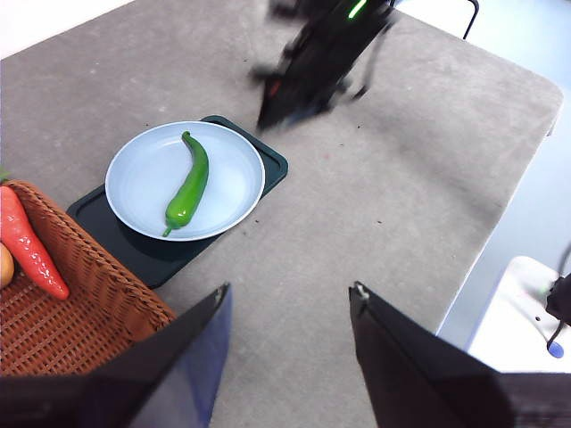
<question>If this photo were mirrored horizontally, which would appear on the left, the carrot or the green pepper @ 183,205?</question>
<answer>the green pepper</answer>
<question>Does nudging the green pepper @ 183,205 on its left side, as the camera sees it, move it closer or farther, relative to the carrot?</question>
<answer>farther</answer>
